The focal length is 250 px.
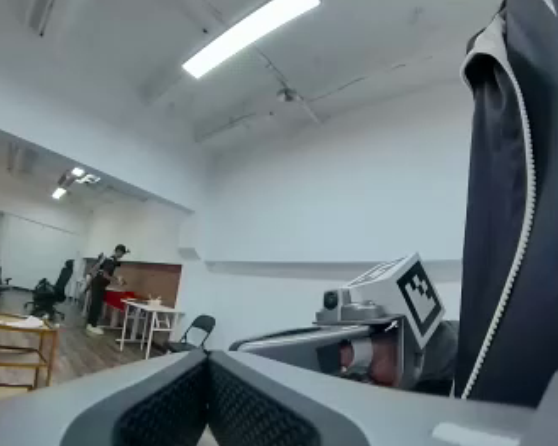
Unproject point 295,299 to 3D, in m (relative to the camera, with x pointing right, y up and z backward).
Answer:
(0.188, -0.766, -2.581)

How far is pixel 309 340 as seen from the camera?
0.566 ft

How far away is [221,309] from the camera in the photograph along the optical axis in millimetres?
2974

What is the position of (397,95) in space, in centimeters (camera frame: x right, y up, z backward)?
(126.2, 127.5, -251.1)

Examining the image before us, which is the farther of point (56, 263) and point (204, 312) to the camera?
point (56, 263)

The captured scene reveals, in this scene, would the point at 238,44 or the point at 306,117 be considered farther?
the point at 306,117

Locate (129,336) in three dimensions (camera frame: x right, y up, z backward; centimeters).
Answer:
(-243.3, -197.2, -359.1)

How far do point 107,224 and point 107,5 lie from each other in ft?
16.800

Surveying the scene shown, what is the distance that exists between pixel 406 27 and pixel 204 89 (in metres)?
2.134

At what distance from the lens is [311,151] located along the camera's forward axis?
2865 mm

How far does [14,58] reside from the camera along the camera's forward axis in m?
1.419

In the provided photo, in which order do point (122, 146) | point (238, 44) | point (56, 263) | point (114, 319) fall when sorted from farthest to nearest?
point (56, 263)
point (114, 319)
point (122, 146)
point (238, 44)

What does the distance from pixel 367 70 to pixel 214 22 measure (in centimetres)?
149.4

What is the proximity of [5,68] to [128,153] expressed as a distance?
1642mm

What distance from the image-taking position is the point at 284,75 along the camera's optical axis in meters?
2.481

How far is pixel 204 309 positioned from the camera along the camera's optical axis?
9.941 feet

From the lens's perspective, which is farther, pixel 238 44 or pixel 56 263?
pixel 56 263

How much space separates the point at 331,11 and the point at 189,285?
3406mm

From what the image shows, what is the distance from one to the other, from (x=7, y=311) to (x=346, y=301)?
5253mm

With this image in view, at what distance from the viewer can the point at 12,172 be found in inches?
162.00

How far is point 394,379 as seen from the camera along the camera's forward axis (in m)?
0.186

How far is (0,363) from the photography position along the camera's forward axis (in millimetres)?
704

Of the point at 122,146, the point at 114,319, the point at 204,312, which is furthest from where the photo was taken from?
the point at 114,319
